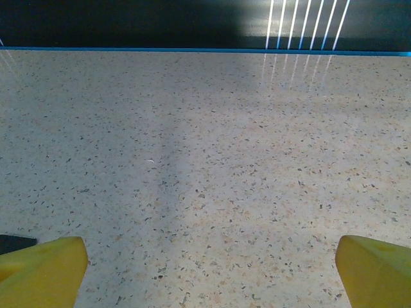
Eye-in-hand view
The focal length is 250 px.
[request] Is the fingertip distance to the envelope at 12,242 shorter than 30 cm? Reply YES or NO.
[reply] YES
